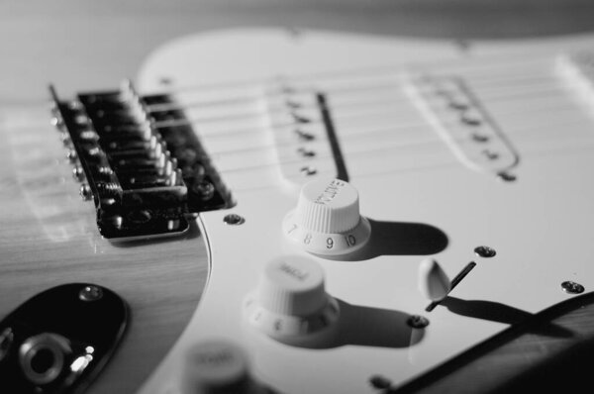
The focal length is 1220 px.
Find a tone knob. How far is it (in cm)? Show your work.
Pixel: (292, 302)
Edges: (264, 268), (325, 339)
Size in the image = √((325 - 264)² + (339 - 268)²) = 94 px
Physical size ≈ 2.4 cm
Distance from the camera = focal length · physical size / size in the image = 1220 · 2.4 / 94 = 31.1 cm
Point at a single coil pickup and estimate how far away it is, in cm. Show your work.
Pixel: (462, 123)
Edges: (417, 75), (510, 178)
Size in the image = √((510 - 417)² + (178 - 75)²) = 139 px
Physical size ≈ 4.9 cm
Distance from the camera = focal length · physical size / size in the image = 1220 · 4.9 / 139 = 43.0 cm
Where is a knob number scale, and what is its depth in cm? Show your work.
Pixel: (328, 219)
Edges: (291, 211), (370, 232)
Size in the image = √((370 - 291)² + (232 - 211)²) = 82 px
Physical size ≈ 2.3 cm
Distance from the camera = focal length · physical size / size in the image = 1220 · 2.3 / 82 = 34.2 cm
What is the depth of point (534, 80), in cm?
46.8
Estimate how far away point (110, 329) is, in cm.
31.9
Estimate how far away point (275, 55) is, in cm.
48.0
